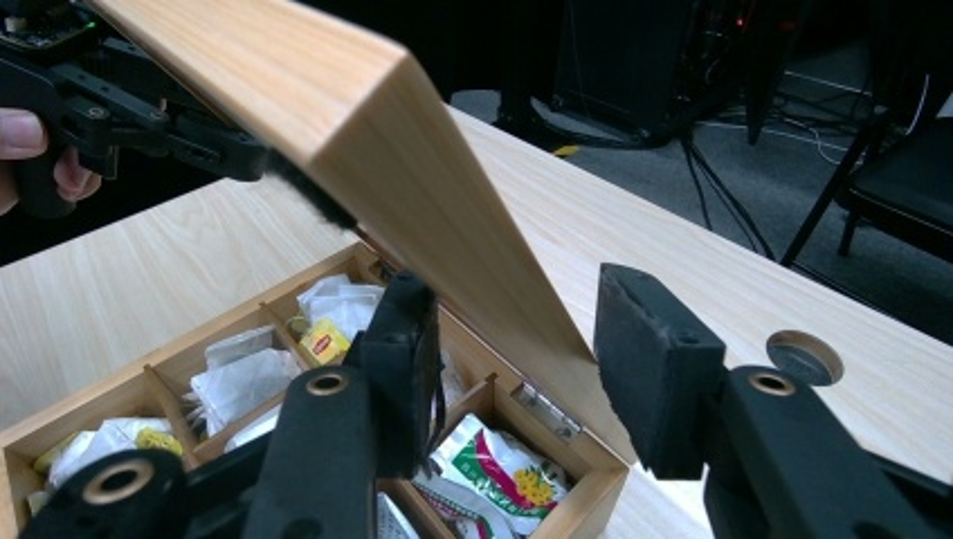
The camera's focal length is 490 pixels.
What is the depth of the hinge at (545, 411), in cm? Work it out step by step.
Physical span ≈ 3.6 cm
Edges: (518, 389), (573, 435)
Apparent span = √((573 - 518)² + (435 - 389)²) = 72 px
Depth = focal length × physical span / apparent span = 490 × 3.6 / 72 = 24.5 cm
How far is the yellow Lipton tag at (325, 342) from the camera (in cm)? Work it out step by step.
Physical span ≈ 2.4 cm
Edges: (310, 359), (338, 330)
Apparent span = √((338 - 310)² + (359 - 330)²) = 40 px
Depth = focal length × physical span / apparent span = 490 × 2.4 / 40 = 29.4 cm
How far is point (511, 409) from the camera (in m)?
0.258
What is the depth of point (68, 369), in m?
0.368
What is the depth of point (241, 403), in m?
0.260
